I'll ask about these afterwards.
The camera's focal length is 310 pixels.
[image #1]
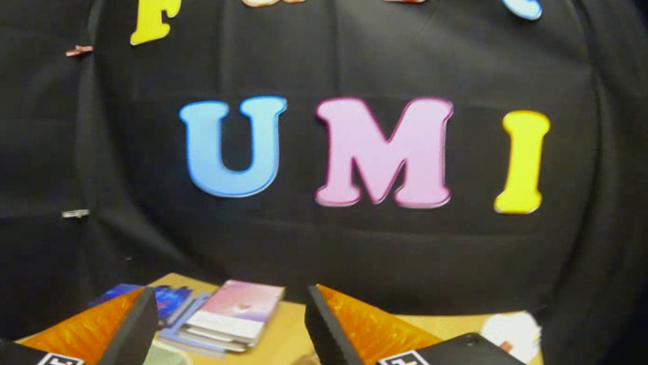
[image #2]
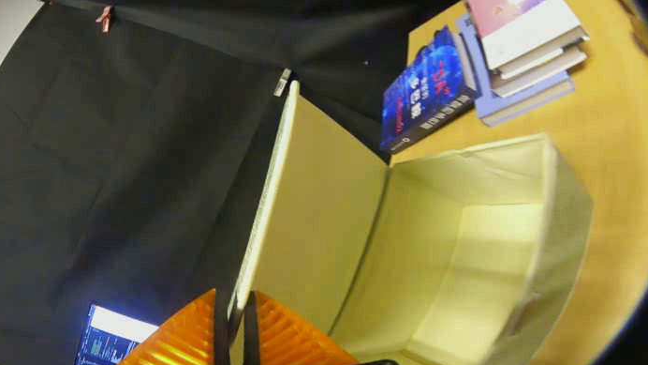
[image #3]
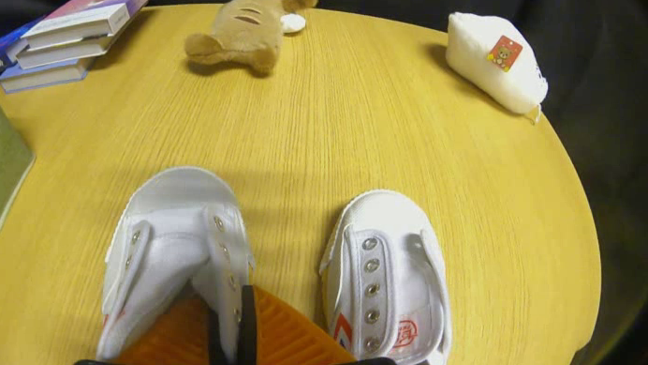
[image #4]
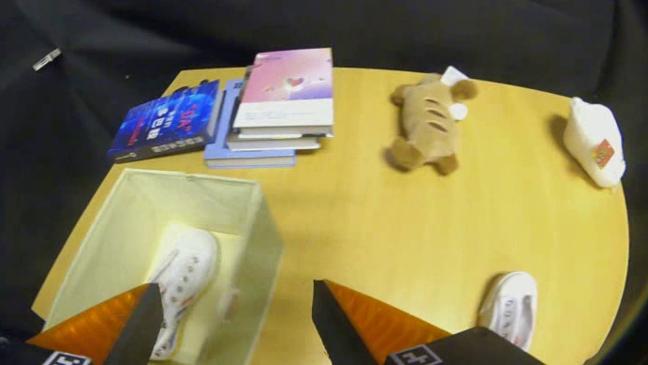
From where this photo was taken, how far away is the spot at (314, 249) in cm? 44.0
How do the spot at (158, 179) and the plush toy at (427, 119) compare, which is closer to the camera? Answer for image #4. spot at (158, 179)
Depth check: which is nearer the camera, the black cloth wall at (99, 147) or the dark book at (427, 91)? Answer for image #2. dark book
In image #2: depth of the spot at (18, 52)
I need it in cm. 68.3
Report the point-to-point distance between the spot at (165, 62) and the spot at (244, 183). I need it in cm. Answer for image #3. 26.7
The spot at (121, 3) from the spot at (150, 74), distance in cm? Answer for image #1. 48.7
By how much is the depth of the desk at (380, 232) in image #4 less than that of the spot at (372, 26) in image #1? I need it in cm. 29.6
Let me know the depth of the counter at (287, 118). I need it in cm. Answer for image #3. 31.6
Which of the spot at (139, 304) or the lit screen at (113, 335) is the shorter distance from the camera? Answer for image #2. lit screen at (113, 335)
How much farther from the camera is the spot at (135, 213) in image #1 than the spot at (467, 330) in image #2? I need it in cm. 67.1
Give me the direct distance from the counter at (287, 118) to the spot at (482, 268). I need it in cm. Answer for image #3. 25.8
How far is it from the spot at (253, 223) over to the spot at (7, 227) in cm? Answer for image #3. 24.9
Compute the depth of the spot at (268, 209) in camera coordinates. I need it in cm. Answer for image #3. 24.6
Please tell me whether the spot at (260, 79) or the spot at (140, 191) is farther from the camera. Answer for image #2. spot at (260, 79)
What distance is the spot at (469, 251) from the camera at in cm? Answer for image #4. 41.4
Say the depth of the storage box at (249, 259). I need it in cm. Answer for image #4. 29.2
